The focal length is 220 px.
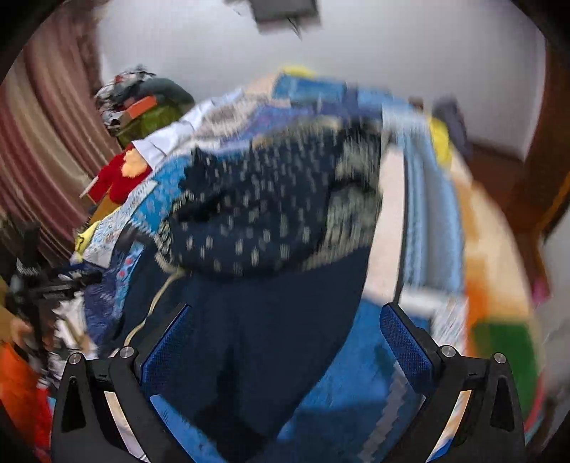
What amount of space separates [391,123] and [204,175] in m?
0.477

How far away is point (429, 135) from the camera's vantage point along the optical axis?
1.284 feet

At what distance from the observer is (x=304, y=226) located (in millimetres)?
252

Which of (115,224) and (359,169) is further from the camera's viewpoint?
(115,224)

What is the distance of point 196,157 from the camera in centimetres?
48.5

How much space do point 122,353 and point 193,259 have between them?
195 millimetres

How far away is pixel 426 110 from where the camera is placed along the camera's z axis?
1170mm

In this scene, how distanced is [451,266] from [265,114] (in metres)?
0.683

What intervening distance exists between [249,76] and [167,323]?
5.697 feet

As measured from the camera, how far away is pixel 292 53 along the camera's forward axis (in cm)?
108.1

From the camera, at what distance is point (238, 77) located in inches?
50.27

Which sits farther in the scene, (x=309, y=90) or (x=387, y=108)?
(x=309, y=90)

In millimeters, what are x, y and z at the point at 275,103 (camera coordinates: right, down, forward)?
(-39, -484, 663)

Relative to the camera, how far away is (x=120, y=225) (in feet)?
1.283

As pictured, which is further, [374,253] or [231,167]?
[231,167]

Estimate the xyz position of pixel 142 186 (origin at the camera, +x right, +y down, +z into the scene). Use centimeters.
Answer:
(-38.1, -14.3, 47.4)

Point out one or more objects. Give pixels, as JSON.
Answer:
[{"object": "striped curtain", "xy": [42, 142]}]

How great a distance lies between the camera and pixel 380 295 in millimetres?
190
